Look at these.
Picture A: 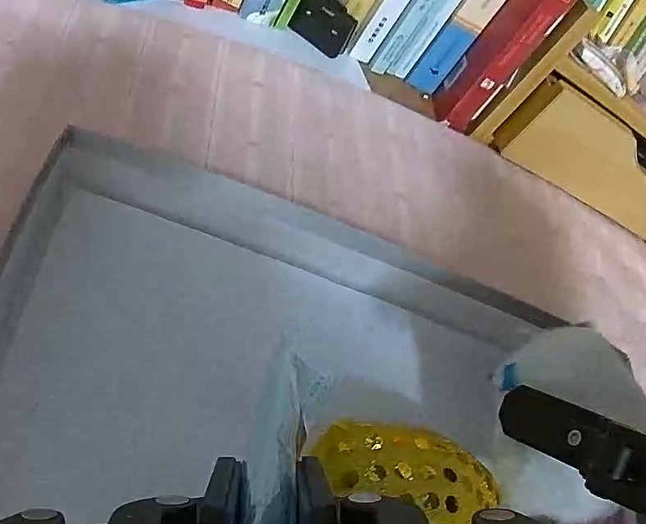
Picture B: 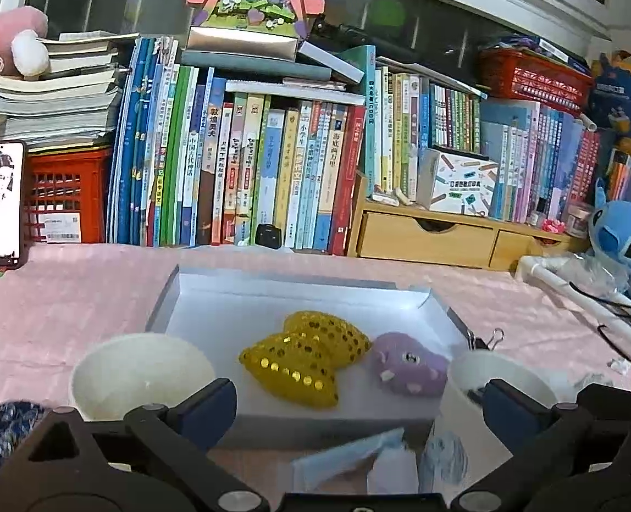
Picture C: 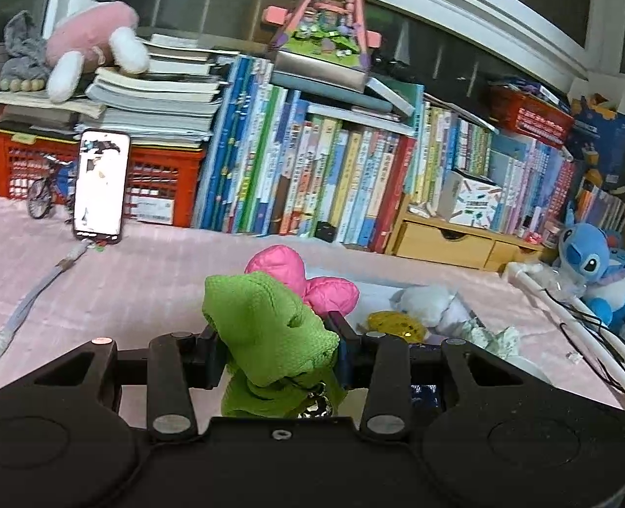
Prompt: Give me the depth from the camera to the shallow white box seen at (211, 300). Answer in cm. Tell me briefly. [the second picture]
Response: 42.6 centimetres or so.

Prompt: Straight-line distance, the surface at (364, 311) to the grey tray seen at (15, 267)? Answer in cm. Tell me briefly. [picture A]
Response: Approximately 14.5 centimetres.

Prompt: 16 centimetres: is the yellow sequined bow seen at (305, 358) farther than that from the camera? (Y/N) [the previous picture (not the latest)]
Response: Y

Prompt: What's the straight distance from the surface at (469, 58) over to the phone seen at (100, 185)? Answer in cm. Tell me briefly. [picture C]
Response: Looks like 92.3 centimetres.

